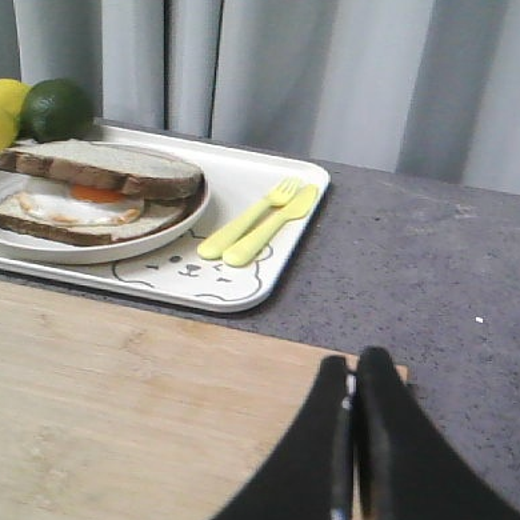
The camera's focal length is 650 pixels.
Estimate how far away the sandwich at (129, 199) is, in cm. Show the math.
Actual size ≈ 14.0 cm
Edges: (22, 185), (194, 208)
Size in the image = √((194 − 22)² + (208 − 185)²) = 174 px
Distance = focal length × actual size ÷ size in the image = 650 × 14.0 ÷ 174 = 52.3 cm
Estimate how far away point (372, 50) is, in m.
0.711
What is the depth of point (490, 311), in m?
0.518
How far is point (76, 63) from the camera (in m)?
0.793
